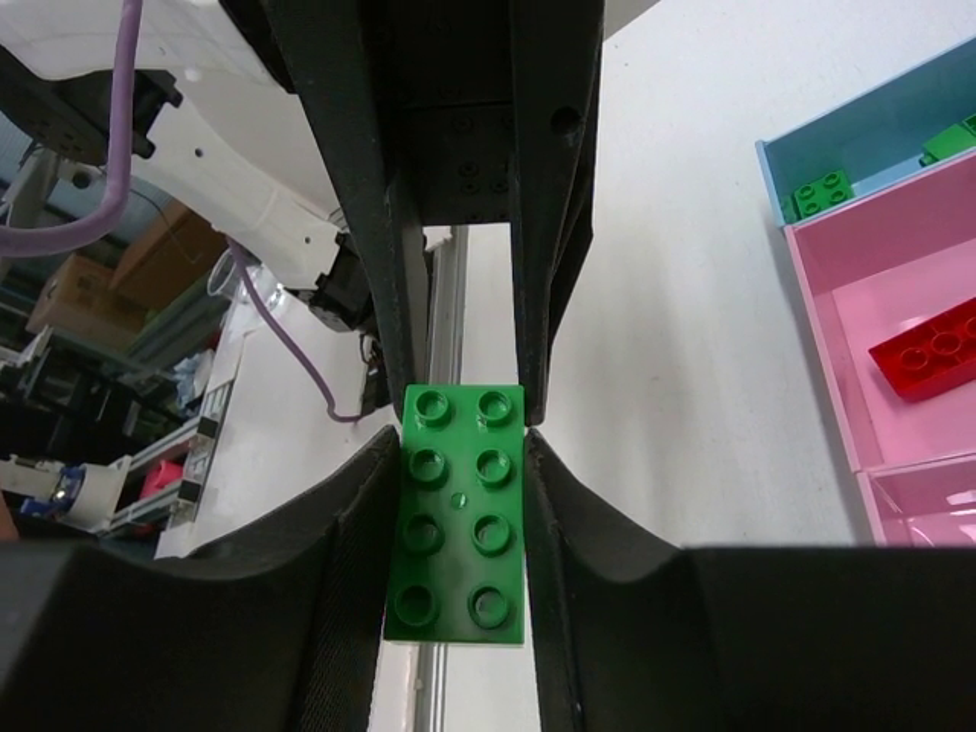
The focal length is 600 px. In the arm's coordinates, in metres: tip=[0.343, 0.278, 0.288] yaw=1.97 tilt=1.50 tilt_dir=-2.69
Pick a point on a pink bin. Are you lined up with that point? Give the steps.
Pink bin: pixel (886, 263)
Spot straight below the gripper: (463, 441)
Offset right in the picture ≈ 0.111 m
Offset up in the picture ≈ 0.189 m
Picture right, in the arm's axes = (cos(yaw), sin(yaw)) = (cos(1.97), sin(1.97)) = (-0.389, 0.921)
Picture up, in the arm's axes = (-sin(yaw), cos(yaw)) = (-0.921, -0.389)
Move = offset right * picture right + offset up * picture up = 0.111 * (-0.389, 0.921) + 0.189 * (-0.921, -0.389) = (-0.217, 0.029) m
New position = tip + move = (0.343, 0.278) + (-0.217, 0.029) = (0.126, 0.307) m
Distance to move = sqrt((-0.217)^2 + 0.029^2) = 0.219 m
Lined up (within 0.02 m)? 0.219 >= 0.02, so no
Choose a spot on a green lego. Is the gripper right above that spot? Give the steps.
Green lego: pixel (455, 590)
Spot straight below the gripper: (463, 441)
Offset right in the picture ≈ -0.003 m
Offset up in the picture ≈ -0.035 m
Picture right, in the arm's axes = (cos(yaw), sin(yaw)) = (cos(1.97), sin(1.97)) = (-0.389, 0.921)
Picture up, in the arm's axes = (-sin(yaw), cos(yaw)) = (-0.921, -0.389)
Move = offset right * picture right + offset up * picture up = -0.003 * (-0.389, 0.921) + (-0.035) * (-0.921, -0.389) = (0.033, 0.011) m
New position = tip + move = (0.343, 0.278) + (0.033, 0.011) = (0.376, 0.289) m
Distance to move = sqrt(0.033^2 + 0.011^2) = 0.035 m
Lined up (within 0.02 m)? 0.035 >= 0.02, so no
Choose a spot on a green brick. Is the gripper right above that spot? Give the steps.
Green brick: pixel (953, 141)
Spot straight below the gripper: (463, 441)
Offset right in the picture ≈ 0.165 m
Offset up in the picture ≈ 0.231 m
Picture right, in the arm's axes = (cos(yaw), sin(yaw)) = (cos(1.97), sin(1.97)) = (-0.389, 0.921)
Picture up, in the arm's axes = (-sin(yaw), cos(yaw)) = (-0.921, -0.389)
Move = offset right * picture right + offset up * picture up = 0.165 * (-0.389, 0.921) + 0.231 * (-0.921, -0.389) = (-0.277, 0.062) m
New position = tip + move = (0.343, 0.278) + (-0.277, 0.062) = (0.066, 0.340) m
Distance to move = sqrt((-0.277)^2 + 0.062^2) = 0.284 m
Lined up (within 0.02 m)? 0.284 >= 0.02, so no
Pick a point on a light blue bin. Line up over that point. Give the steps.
Light blue bin: pixel (873, 138)
Spot straight below the gripper: (463, 441)
Offset right in the picture ≈ 0.133 m
Offset up in the picture ≈ 0.262 m
Picture right, in the arm's axes = (cos(yaw), sin(yaw)) = (cos(1.97), sin(1.97)) = (-0.389, 0.921)
Picture up, in the arm's axes = (-sin(yaw), cos(yaw)) = (-0.921, -0.389)
Move = offset right * picture right + offset up * picture up = 0.133 * (-0.389, 0.921) + 0.262 * (-0.921, -0.389) = (-0.293, 0.021) m
New position = tip + move = (0.343, 0.278) + (-0.293, 0.021) = (0.050, 0.299) m
Distance to move = sqrt((-0.293)^2 + 0.021^2) = 0.294 m
Lined up before the move (within 0.02 m)? 0.294 >= 0.02, so no
